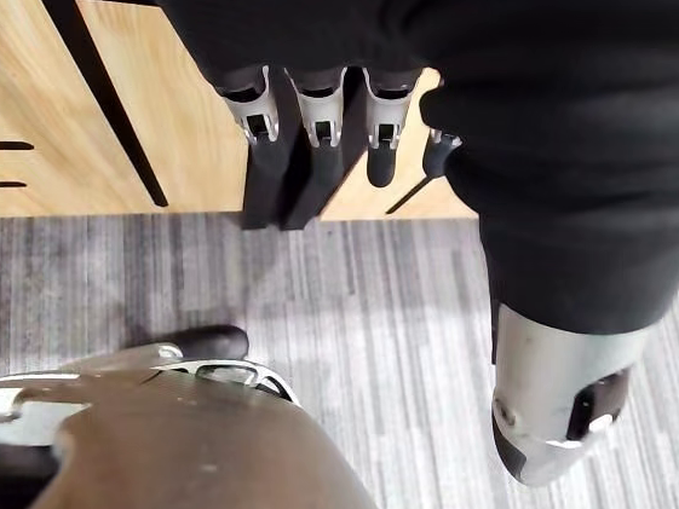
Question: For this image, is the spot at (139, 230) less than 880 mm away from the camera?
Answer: Yes.

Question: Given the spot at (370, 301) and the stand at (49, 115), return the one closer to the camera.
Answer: The stand at (49, 115), by the look of it.

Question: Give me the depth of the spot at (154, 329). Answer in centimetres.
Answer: 62.0 cm, roughly.

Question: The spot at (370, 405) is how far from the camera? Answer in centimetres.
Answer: Depth: 67.7 cm.

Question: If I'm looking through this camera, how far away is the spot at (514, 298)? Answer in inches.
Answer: Approximately 3.1 in.

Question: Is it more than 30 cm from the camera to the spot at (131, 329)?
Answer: Yes.

